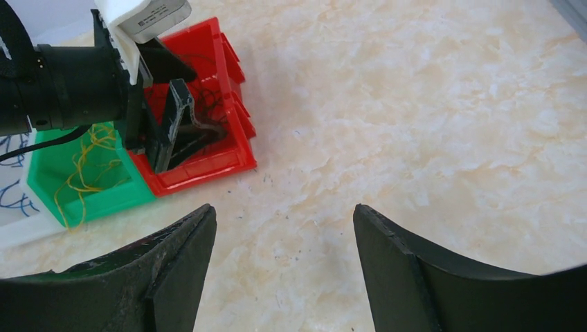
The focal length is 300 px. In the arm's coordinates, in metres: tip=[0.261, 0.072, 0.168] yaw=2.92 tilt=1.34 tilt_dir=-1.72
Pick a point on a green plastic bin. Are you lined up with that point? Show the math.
Green plastic bin: at (125, 196)
Where the gripper would land, going straight down: (334, 260)
Offset right in the picture ≈ -0.221 m
Offset up in the picture ≈ 0.070 m
Picture right, in the arm's axes = (cos(yaw), sin(yaw)) = (cos(2.92), sin(2.92)) = (-0.976, 0.220)
Picture up, in the arm's axes = (-sin(yaw), cos(yaw)) = (-0.220, -0.976)
Move = offset right · picture right + offset up · picture up = -0.221 · (-0.976, 0.220) + 0.070 · (-0.220, -0.976) = (0.200, -0.117) m
Goal = tip + move = (0.261, 0.072) + (0.200, -0.117) = (0.461, -0.045) m
Distance to move = √(0.200² + (-0.117)²) = 0.232 m
Lined up (within 0.02 m)? 0.232 ≥ 0.02, so no
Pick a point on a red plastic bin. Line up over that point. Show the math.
Red plastic bin: at (201, 45)
Where the gripper would land, going straight down: (334, 260)
Offset right in the picture ≈ -0.137 m
Offset up in the picture ≈ 0.250 m
Picture right, in the arm's axes = (cos(yaw), sin(yaw)) = (cos(2.92), sin(2.92)) = (-0.976, 0.220)
Picture up, in the arm's axes = (-sin(yaw), cos(yaw)) = (-0.220, -0.976)
Move = offset right · picture right + offset up · picture up = -0.137 · (-0.976, 0.220) + 0.250 · (-0.220, -0.976) = (0.079, -0.274) m
Goal = tip + move = (0.261, 0.072) + (0.079, -0.274) = (0.340, -0.202) m
Distance to move = √(0.079² + (-0.274)²) = 0.285 m
Lined up to begin with (within 0.02 m)? 0.285 ≥ 0.02, so no
